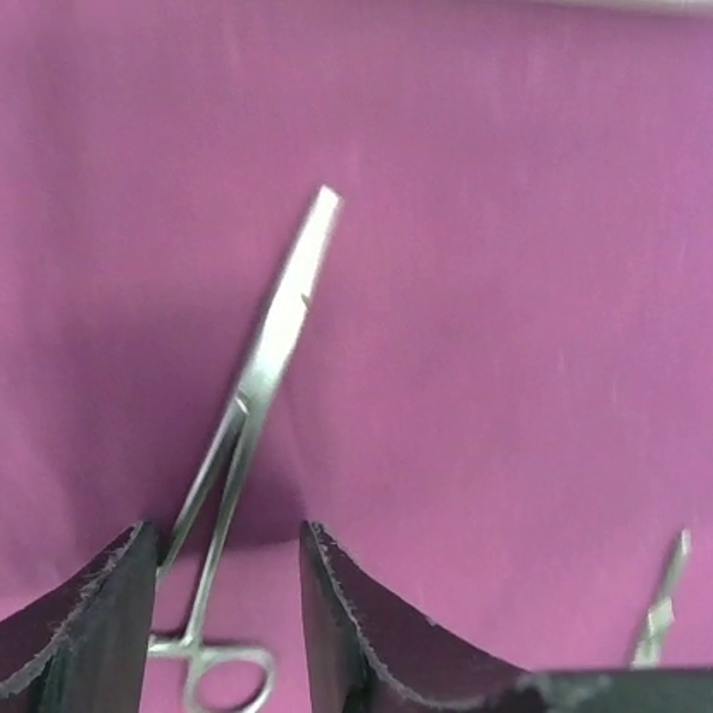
Distance of the purple cloth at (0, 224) from the gripper fingertips? Measure in inches. -> 3.0
